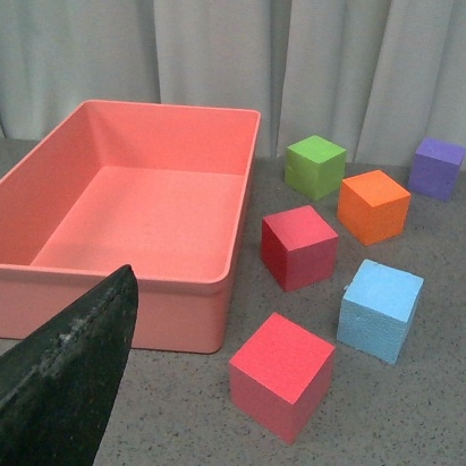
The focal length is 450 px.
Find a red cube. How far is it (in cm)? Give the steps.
Location: (280, 370)
Edges: (251, 417), (308, 332)
Size in pixels = sqrt((308 - 251)**2 + (417 - 332)**2) = 102 px
True size ~ 8.0 cm
Depth = focal length * true size / size in pixels = 450 * 8.0 / 102 = 35.3 cm
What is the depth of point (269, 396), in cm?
32.4
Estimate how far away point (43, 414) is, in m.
0.07
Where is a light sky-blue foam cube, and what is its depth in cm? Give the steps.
Location: (379, 304)
Edges: (361, 349), (394, 268)
Size in pixels = sqrt((394 - 361)**2 + (349 - 268)**2) = 87 px
True size ~ 8.1 cm
Depth = focal length * true size / size in pixels = 450 * 8.1 / 87 = 41.9 cm
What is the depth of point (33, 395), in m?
0.06
